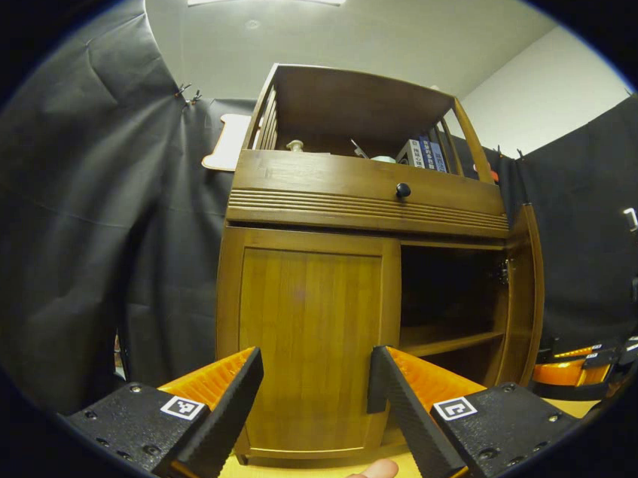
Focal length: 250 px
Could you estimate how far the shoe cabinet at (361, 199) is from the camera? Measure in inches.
I'd say 14.5 in.
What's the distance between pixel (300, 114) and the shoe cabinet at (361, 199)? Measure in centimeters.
They're about 53.6 cm apart.
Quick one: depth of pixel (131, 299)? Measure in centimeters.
That's 49.3 cm.
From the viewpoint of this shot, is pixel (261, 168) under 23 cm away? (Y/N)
N
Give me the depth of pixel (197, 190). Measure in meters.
Roughly 0.708 m.
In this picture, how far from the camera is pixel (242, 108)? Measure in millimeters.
About 884 mm.
